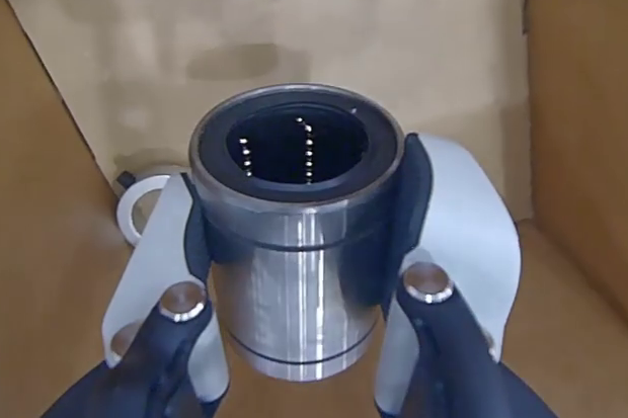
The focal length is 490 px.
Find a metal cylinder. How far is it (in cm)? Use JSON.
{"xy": [290, 167], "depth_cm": 13.5}
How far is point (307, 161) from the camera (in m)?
0.134
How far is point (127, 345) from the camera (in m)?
0.083
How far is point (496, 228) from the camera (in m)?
0.090
